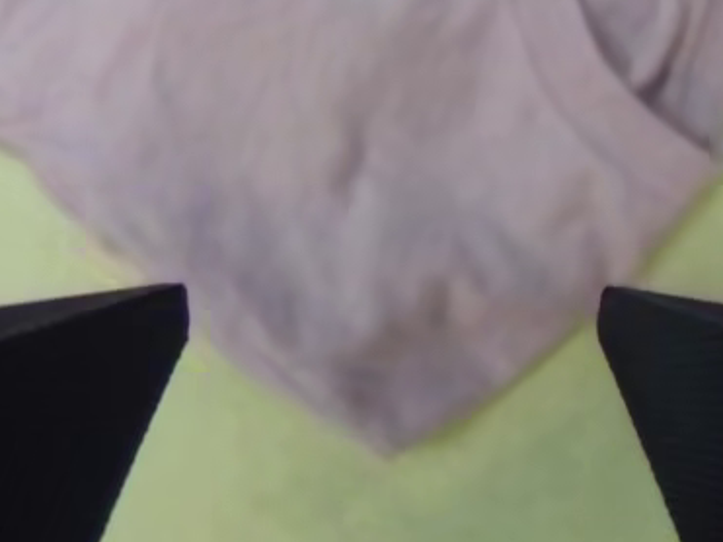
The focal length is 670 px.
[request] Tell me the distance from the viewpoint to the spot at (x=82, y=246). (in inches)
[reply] 8.3
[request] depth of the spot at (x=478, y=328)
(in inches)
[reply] 7.6
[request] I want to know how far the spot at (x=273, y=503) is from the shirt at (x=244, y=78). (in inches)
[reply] 5.4
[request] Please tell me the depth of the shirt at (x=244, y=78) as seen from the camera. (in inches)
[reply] 7.6
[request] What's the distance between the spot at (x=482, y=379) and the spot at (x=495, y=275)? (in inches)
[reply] 1.2
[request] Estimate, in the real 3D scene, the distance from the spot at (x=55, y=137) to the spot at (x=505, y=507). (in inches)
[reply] 7.4
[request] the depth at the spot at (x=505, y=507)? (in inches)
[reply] 7.8
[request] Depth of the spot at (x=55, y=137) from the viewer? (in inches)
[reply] 8.2
